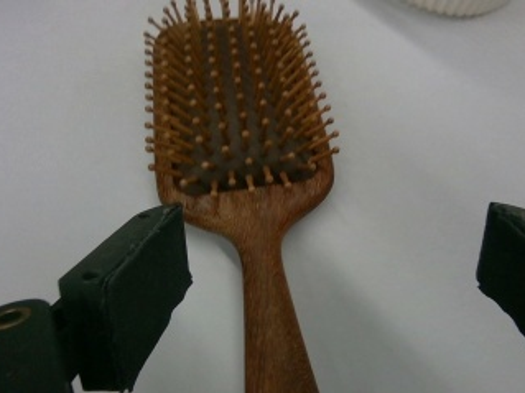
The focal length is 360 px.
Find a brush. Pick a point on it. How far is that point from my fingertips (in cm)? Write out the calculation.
Where the fingertips would meet: at (328, 217), depth ≈ 11.2 cm
Brush: at (239, 138), depth ≈ 17.1 cm
Forward = object depth - fingertip depth = 17.1 - 11.2 = 5.9 cm
Right of the fingertips ≈ -3.8 cm
Down from the fingertips ≈ -3.4 cm
Total distance = √(forward² + right² + down²) = √(5.9² + (-3.8)² + (-3.4)²) = 7.8 cm
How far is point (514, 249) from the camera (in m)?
0.082
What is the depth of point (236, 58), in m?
0.193
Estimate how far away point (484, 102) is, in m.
0.219
